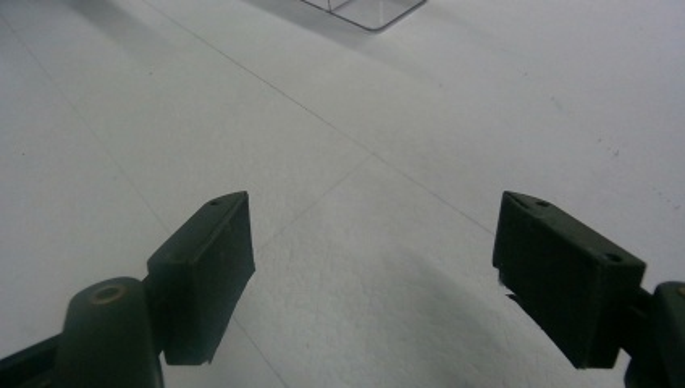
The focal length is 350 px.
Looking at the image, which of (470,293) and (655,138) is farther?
(655,138)

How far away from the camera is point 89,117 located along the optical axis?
207 millimetres

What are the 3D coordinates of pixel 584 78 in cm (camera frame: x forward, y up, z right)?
(18.8, 6.2, 13.1)

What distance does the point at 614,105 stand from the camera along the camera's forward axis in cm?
17.5

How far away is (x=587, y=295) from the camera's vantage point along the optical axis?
68mm

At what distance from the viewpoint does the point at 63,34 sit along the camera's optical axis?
10.51 inches

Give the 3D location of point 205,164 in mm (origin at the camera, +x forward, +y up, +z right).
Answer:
(177, 15, -69)

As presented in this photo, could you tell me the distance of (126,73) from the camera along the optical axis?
9.04 inches

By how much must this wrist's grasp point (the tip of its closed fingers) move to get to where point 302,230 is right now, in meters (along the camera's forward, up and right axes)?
(0.038, -0.009, -0.025)

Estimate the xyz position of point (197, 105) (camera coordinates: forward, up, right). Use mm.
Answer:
(204, 51, -84)

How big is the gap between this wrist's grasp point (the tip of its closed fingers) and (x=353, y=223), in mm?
38

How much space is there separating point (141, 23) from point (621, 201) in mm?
324

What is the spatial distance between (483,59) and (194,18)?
0.209 meters

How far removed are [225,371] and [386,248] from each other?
7.4cm

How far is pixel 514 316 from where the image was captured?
0.123 metres

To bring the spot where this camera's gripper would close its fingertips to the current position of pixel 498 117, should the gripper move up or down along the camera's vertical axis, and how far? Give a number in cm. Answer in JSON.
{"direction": "up", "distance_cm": 4.5}

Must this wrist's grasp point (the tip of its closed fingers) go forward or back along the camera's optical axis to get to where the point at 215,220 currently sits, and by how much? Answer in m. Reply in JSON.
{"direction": "back", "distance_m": 0.033}

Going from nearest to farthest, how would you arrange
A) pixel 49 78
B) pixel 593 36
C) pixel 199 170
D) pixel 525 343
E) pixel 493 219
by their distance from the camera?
pixel 525 343
pixel 493 219
pixel 199 170
pixel 593 36
pixel 49 78

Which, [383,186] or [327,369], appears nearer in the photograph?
[327,369]

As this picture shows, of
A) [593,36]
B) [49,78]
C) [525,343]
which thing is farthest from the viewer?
[49,78]

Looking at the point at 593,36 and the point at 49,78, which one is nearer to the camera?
the point at 593,36

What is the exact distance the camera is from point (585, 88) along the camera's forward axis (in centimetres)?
18.4

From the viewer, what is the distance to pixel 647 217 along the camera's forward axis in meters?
0.140

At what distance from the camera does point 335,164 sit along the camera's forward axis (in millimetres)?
169

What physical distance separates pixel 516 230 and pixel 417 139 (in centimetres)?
9.3

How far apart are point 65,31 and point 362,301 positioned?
308 millimetres

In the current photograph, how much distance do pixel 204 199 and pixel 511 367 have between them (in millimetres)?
141
